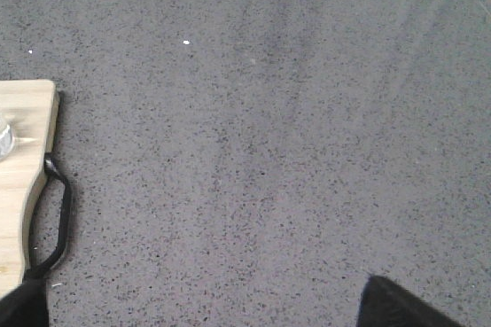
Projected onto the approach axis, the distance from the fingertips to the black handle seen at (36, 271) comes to 14.3 cm.
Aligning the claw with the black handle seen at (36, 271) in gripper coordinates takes 10.9 cm left and 7.3 cm down.
